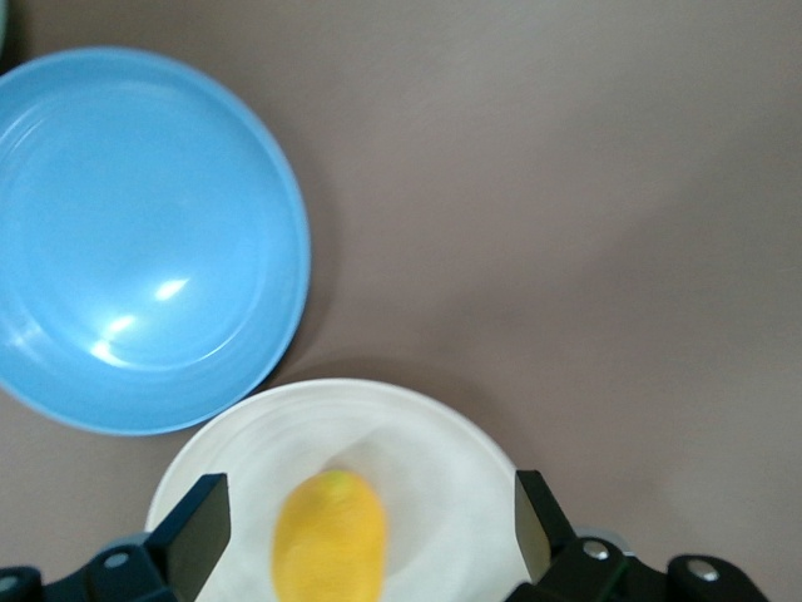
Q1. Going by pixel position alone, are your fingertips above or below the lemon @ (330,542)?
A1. Above

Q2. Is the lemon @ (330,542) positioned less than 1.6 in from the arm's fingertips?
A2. No

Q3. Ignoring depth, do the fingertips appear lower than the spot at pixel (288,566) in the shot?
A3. No

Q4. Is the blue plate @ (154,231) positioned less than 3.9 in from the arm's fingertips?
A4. No

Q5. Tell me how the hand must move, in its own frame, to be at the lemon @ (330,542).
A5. Left: 1.0 in, down: 2.6 in and forward: 2.6 in

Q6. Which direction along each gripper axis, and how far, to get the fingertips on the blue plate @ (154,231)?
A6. Left: 4.8 in, up: 3.4 in and forward: 4.2 in

